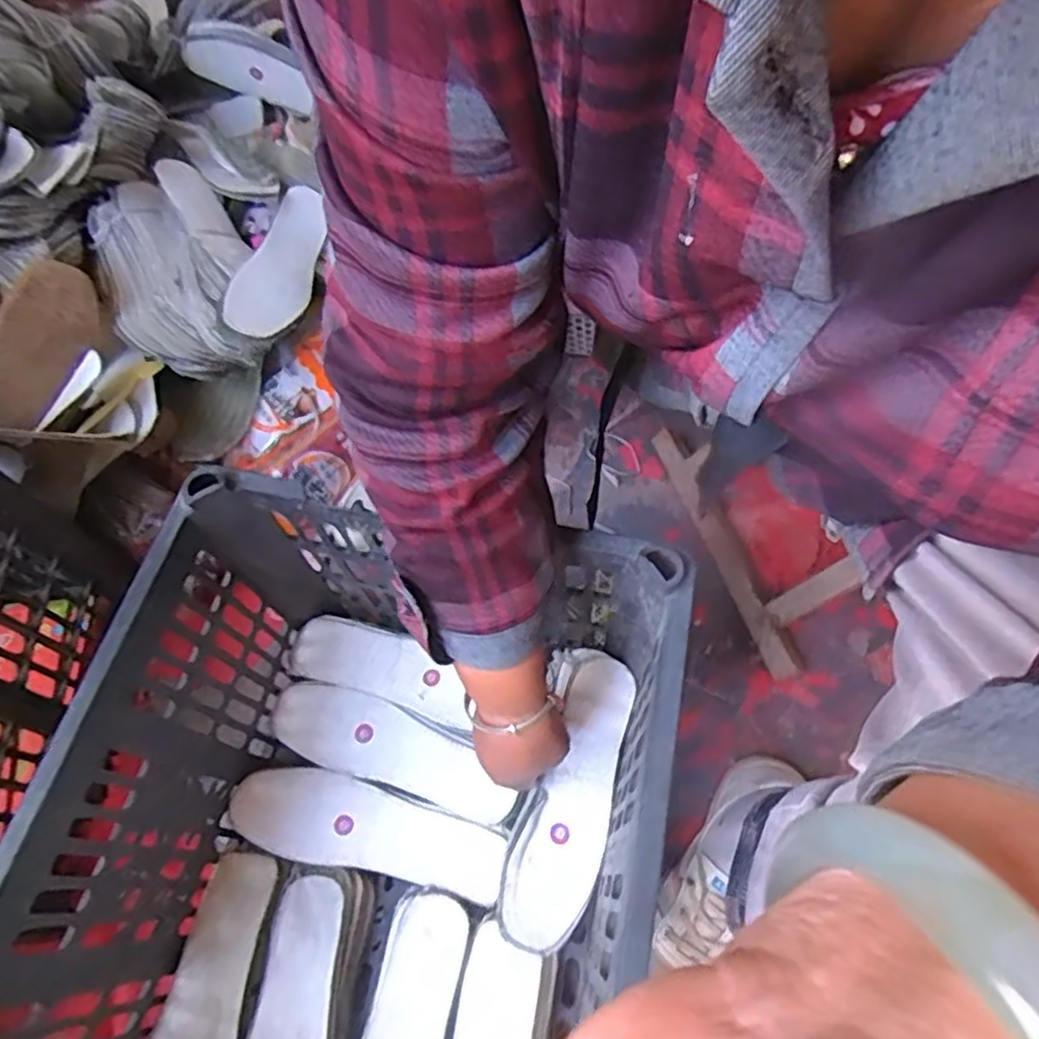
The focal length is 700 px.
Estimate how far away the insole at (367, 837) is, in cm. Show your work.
Edges: (231, 797), (504, 862)
Real span ~ 23.3 cm
Span in the image = sqrt((504 - 231)**2 + (862 - 797)**2) = 281 px
Distance = focal length * real span / span in the image = 700 * 23.3 / 281 = 58.0 cm
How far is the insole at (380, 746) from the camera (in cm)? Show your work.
Edges: (274, 707), (519, 795)
Real span ~ 22.7 cm
Span in the image = sqrt((519 - 274)**2 + (795 - 707)**2) = 260 px
Distance = focal length * real span / span in the image = 700 * 22.7 / 260 = 61.1 cm
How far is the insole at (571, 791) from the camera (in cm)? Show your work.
Edges: (603, 651), (531, 953)
Real span ~ 24.4 cm
Span in the image = sqrt((603 - 531)**2 + (953 - 651)**2) = 310 px
Distance = focal length * real span / span in the image = 700 * 24.4 / 310 = 55.1 cm
